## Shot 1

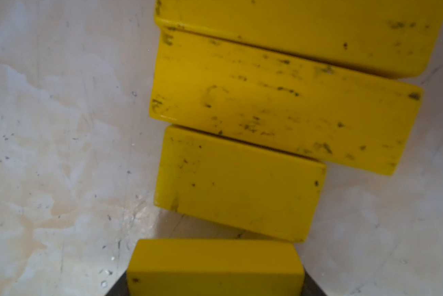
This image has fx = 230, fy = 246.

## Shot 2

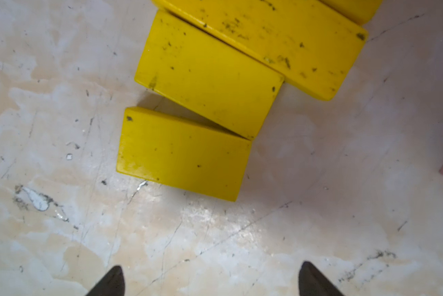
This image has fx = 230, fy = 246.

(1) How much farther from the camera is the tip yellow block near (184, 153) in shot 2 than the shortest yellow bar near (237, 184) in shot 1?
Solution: 0.9 in
